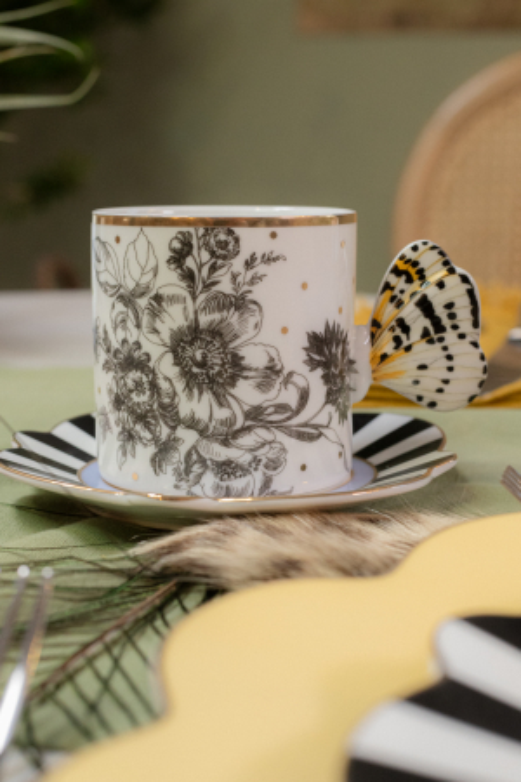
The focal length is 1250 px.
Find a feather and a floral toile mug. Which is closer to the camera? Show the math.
Feather: pixel (290, 544), depth ≈ 33.1 cm
Floral toile mug: pixel (259, 346), depth ≈ 39.1 cm
Comparison: 33.1 < 39.1
Answer: feather
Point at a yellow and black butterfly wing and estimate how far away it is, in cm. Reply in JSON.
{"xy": [428, 331], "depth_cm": 41.6}
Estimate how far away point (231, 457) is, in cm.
39.7
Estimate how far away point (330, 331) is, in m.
0.41
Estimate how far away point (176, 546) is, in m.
0.34
